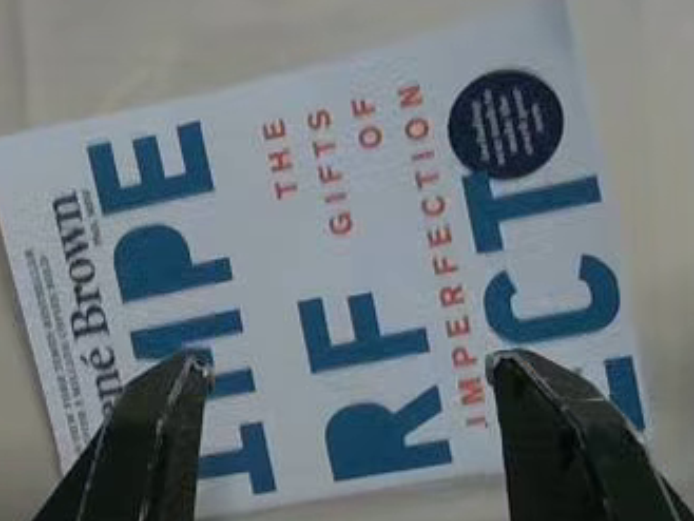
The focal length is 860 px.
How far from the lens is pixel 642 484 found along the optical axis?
3.19 inches

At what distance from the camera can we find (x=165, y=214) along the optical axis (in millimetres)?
296

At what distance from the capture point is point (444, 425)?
0.289 metres

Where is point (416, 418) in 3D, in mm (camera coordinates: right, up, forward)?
(23, -54, 290)

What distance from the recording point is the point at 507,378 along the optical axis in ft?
0.366

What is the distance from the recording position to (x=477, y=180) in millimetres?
287

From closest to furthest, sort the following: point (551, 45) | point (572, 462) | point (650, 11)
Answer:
point (572, 462) < point (551, 45) < point (650, 11)

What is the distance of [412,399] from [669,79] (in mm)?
161

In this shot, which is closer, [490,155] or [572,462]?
[572,462]

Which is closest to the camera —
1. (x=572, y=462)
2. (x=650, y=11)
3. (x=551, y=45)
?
(x=572, y=462)

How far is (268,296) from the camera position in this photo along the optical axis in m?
0.294

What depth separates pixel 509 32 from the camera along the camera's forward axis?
280 millimetres

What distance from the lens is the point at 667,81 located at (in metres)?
0.336

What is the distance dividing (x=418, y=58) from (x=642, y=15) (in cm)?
11.6

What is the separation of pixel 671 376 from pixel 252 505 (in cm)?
15.0

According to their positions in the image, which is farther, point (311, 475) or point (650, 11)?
point (650, 11)

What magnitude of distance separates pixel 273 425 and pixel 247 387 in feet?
0.052

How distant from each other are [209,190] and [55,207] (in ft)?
0.180

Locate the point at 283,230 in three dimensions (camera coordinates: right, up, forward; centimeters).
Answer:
(-2.2, 1.0, 29.4)

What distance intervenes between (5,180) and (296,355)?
0.119 meters

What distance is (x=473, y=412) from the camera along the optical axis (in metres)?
0.288

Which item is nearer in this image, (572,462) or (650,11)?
(572,462)

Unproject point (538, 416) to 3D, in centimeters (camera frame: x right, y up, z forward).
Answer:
(2.2, -1.8, 9.8)
